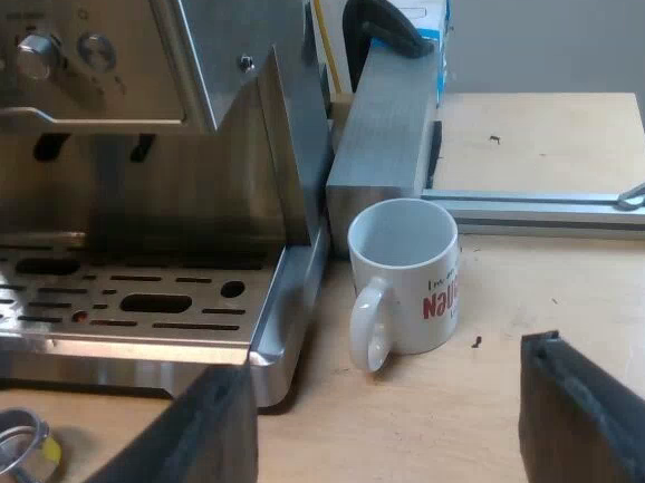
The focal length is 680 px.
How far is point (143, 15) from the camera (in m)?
0.33
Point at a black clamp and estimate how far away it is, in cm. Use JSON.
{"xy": [379, 17], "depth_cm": 77.2}
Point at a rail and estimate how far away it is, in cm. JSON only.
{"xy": [558, 206], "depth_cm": 61.2}
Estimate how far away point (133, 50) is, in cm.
34.4
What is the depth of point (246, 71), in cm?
41.2
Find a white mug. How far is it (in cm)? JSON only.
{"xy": [404, 273], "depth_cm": 47.7}
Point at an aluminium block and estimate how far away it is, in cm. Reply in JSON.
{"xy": [379, 134], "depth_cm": 63.6}
